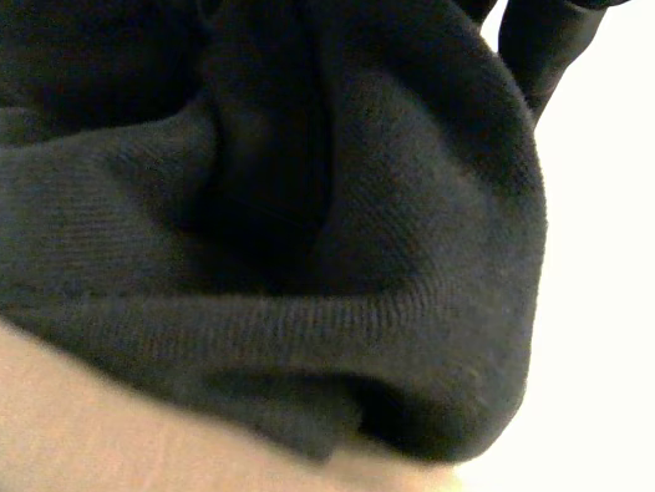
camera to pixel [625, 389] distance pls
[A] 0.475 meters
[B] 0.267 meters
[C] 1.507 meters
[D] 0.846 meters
[A]

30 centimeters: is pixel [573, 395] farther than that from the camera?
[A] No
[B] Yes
[B]

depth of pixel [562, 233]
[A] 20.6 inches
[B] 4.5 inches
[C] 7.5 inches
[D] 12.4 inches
[A]

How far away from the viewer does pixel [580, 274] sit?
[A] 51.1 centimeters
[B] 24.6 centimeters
[A]

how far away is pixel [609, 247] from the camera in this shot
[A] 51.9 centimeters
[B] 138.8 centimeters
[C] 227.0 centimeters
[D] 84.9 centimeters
[A]

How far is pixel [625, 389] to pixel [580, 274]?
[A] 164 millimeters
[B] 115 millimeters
[B]

